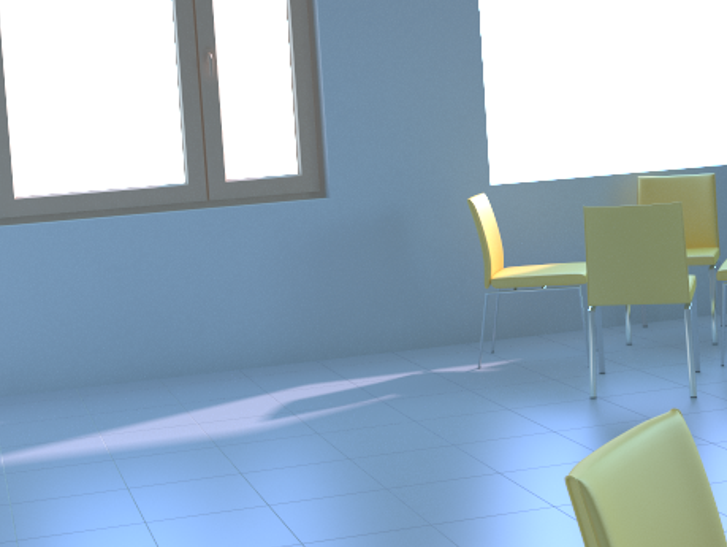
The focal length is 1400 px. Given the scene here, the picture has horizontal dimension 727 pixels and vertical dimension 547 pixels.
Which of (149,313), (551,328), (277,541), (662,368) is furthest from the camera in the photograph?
(551,328)

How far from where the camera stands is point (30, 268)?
5862 mm

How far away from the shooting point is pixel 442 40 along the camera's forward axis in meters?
6.29

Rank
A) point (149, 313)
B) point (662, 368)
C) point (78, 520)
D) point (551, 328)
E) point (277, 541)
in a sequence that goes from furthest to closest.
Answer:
point (551, 328), point (149, 313), point (662, 368), point (78, 520), point (277, 541)

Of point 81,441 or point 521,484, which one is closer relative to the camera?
point 521,484

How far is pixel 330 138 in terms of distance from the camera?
20.3ft

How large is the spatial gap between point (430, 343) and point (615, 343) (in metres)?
0.82

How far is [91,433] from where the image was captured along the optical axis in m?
5.09

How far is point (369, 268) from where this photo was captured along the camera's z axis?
6293 millimetres

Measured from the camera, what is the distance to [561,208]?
257 inches

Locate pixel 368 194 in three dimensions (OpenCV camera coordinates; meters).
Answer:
(0.02, -0.35, 6.26)

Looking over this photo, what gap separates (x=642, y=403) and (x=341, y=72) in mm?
2062

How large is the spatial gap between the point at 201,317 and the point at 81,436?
1.16 m

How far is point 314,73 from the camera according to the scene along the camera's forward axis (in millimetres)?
6210

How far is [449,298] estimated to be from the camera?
21.1ft

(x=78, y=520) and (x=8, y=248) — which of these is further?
(x=8, y=248)

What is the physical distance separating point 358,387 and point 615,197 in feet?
5.73

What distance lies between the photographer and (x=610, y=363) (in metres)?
5.79

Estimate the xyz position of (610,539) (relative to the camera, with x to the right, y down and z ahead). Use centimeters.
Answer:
(27, 29, 155)

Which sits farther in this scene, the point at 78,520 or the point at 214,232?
the point at 214,232

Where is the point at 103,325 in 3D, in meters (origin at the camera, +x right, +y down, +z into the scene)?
(-1.11, 0.22, 5.98)

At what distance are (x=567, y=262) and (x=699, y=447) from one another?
226 cm

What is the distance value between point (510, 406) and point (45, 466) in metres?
1.66
